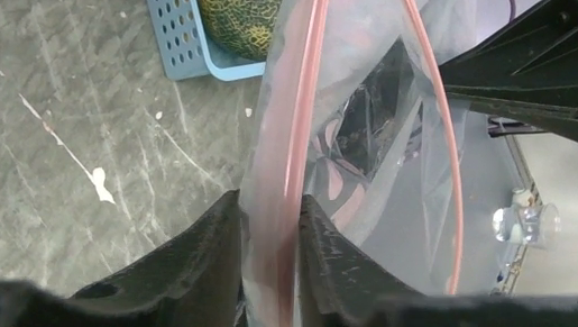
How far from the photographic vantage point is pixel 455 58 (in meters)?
0.231

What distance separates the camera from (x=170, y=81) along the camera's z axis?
18.08 inches

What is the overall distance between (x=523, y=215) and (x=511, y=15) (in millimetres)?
367

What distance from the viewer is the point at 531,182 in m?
1.052

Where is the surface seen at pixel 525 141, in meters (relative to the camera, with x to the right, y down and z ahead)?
(0.510, -0.049, 1.039)

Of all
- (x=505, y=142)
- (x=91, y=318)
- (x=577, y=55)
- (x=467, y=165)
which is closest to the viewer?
(x=91, y=318)

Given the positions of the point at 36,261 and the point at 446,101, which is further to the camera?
the point at 36,261

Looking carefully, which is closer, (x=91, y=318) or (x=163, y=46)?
(x=91, y=318)

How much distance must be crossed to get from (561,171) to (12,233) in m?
1.066

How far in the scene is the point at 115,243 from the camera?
41.8 cm

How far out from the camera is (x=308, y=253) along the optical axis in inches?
3.78

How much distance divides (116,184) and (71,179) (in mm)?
38

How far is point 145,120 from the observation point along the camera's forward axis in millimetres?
440

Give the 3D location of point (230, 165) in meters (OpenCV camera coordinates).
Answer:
(-0.060, 0.002, 0.504)

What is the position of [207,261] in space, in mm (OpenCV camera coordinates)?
(-15, 18, 91)

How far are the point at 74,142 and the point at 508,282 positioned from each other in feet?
2.813

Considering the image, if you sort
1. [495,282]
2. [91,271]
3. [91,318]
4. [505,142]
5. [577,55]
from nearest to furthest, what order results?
[91,318]
[577,55]
[91,271]
[495,282]
[505,142]

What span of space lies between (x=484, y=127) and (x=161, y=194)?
2.215ft

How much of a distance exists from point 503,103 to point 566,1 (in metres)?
0.059

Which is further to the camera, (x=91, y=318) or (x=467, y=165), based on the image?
(x=467, y=165)

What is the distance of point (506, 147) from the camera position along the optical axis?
0.973m

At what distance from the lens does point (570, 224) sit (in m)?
1.115

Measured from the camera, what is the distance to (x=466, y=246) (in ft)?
2.746
